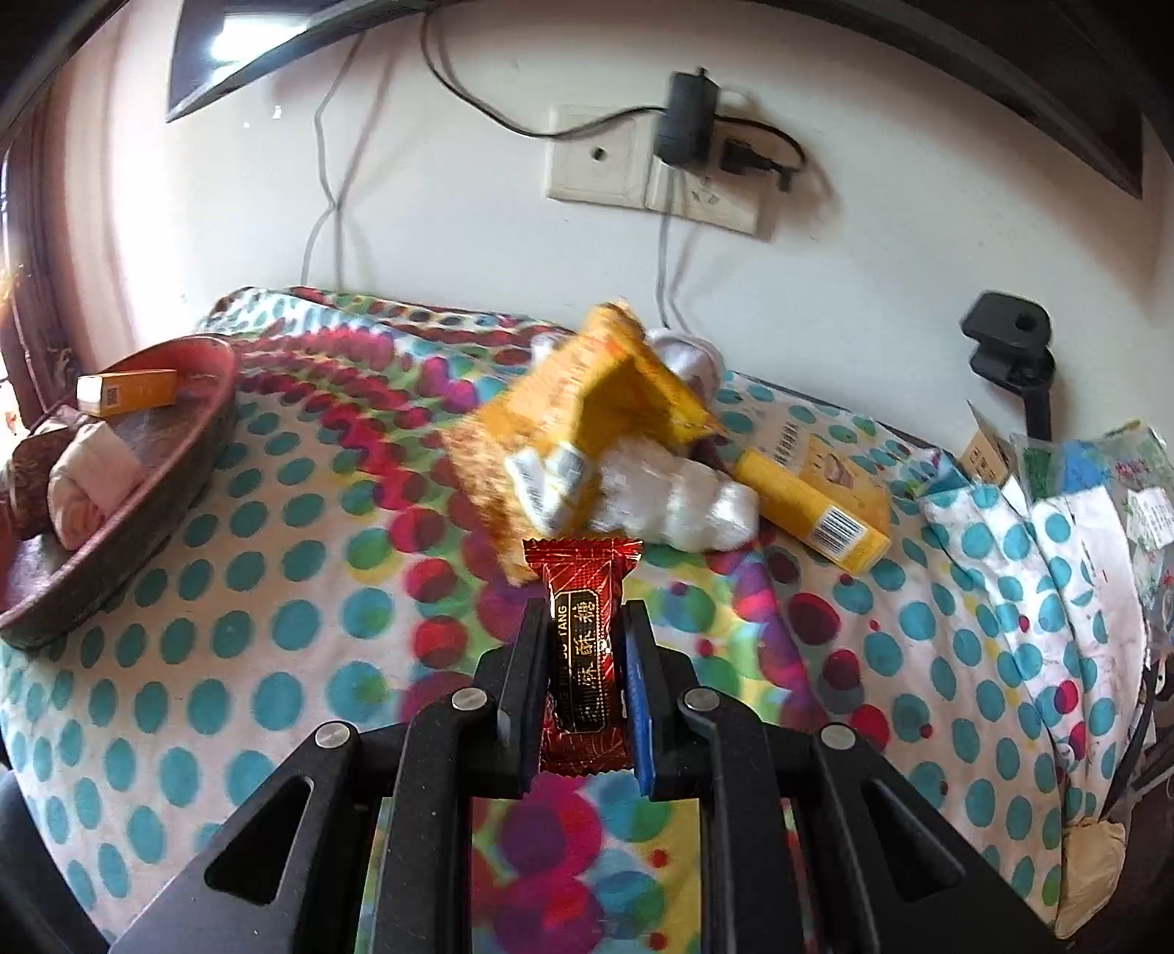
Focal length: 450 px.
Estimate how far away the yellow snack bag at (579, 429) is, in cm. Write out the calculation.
Physical span ≈ 10.5 cm
Opposite edges: (479, 511), (662, 363)
Span in the image = √((662 − 479)² + (511 − 363)²) = 235 px
Distance = focal length × physical span ÷ span in the image = 450 × 10.5 ÷ 235 = 20.1 cm
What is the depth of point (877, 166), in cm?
21.5
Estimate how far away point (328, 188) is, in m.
0.352
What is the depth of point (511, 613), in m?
0.175
